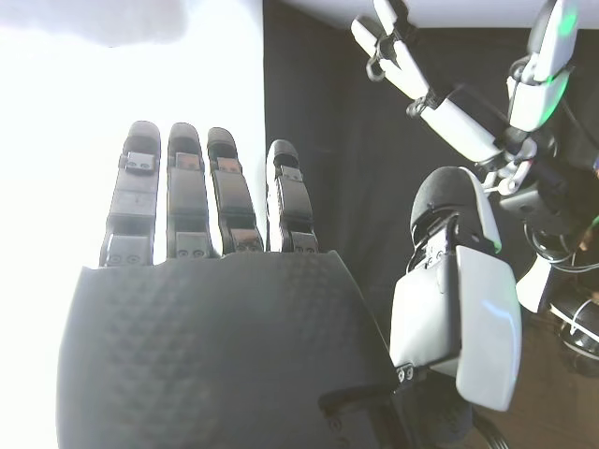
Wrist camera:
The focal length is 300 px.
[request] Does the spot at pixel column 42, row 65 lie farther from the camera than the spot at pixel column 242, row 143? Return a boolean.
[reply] false
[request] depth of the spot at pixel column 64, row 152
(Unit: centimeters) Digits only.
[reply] 38.2
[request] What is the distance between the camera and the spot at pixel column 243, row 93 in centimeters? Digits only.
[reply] 63.5
